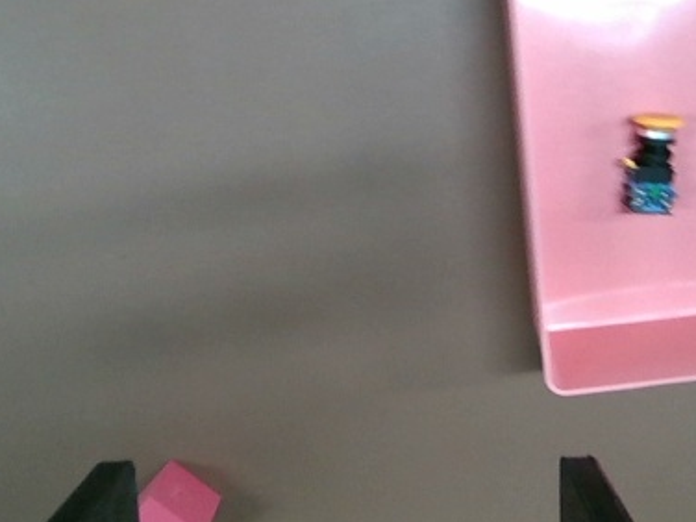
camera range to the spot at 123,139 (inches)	23.8
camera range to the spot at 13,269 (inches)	25.4
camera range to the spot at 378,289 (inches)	24.6
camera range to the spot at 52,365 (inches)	26.3
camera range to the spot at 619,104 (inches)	22.2
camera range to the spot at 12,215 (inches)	24.9
